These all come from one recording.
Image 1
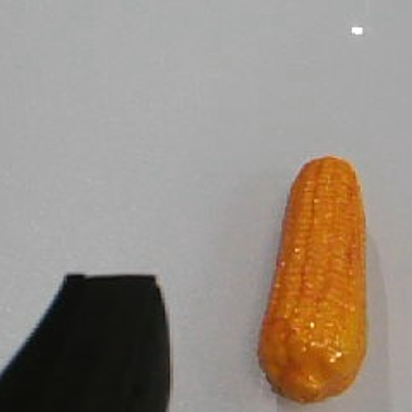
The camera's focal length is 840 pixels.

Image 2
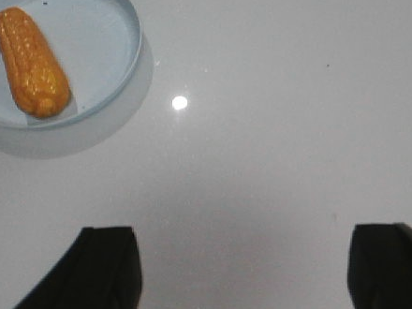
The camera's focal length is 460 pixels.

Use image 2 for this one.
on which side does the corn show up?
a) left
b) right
a)
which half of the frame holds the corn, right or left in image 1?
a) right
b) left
a)
